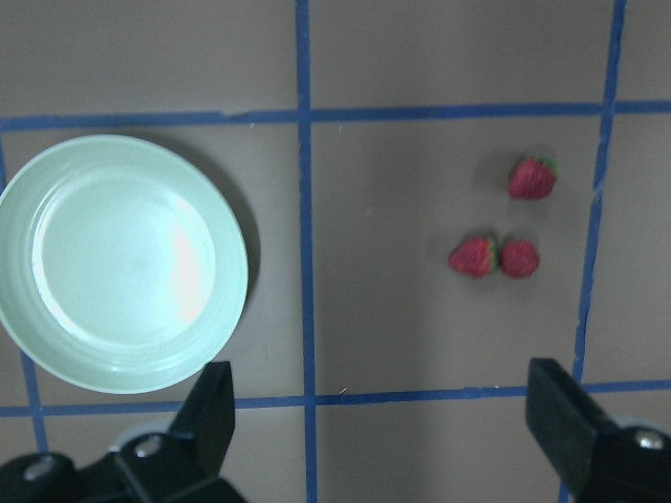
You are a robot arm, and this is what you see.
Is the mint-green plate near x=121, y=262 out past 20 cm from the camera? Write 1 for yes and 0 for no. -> 1
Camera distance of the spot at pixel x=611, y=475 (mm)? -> around 86 mm
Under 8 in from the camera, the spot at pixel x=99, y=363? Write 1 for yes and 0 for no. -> 0
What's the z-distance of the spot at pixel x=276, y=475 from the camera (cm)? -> around 45.2 cm
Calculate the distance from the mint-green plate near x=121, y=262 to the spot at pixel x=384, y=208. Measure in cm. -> around 21.6 cm
